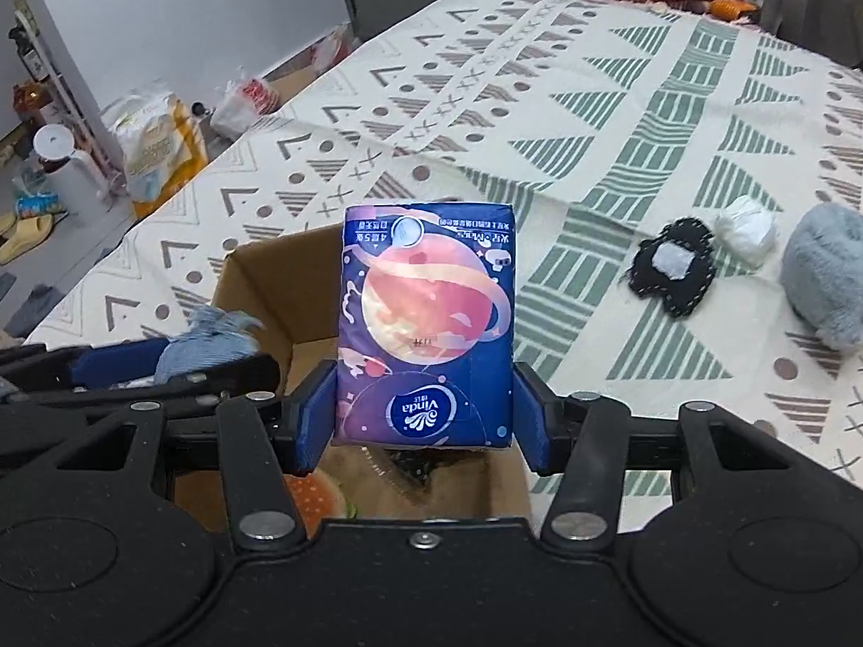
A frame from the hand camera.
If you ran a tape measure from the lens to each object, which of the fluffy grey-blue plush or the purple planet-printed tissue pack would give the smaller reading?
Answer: The purple planet-printed tissue pack.
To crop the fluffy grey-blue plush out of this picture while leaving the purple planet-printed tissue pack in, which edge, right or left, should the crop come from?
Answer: Right.
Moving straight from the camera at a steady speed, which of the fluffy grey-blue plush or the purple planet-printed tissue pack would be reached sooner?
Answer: The purple planet-printed tissue pack.
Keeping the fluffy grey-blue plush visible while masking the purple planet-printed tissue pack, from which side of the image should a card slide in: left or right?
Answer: Left.
